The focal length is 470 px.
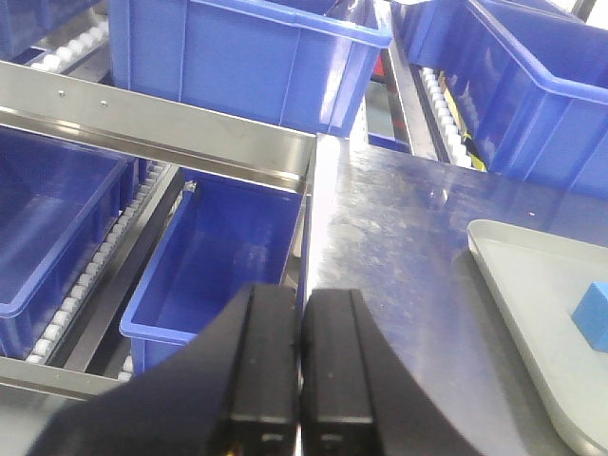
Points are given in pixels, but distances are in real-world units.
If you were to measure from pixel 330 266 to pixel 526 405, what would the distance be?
0.15 m

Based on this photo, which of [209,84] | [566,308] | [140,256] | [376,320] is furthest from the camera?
[140,256]

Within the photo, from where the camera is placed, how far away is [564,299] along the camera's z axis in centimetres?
37.2

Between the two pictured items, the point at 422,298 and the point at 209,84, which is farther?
the point at 209,84

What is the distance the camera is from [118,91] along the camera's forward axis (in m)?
0.58

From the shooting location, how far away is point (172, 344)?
0.75 metres

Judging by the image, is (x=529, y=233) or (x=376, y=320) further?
(x=529, y=233)

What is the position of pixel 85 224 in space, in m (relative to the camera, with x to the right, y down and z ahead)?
(-0.415, 0.035, 0.943)

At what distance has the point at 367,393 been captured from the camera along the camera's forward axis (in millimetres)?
78

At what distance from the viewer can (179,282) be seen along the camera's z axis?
1006mm

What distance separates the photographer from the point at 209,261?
3.562 ft

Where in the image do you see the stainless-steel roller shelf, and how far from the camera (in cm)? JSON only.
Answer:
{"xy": [172, 133], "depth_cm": 60.9}

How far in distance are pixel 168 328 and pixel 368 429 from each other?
0.89 m

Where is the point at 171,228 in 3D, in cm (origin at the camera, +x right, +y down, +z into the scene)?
(-24.4, 4.3, 94.2)

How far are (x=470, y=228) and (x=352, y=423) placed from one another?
0.38 metres

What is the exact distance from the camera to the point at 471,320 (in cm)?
33.4

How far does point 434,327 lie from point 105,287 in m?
0.85

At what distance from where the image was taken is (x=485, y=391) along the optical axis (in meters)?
0.28
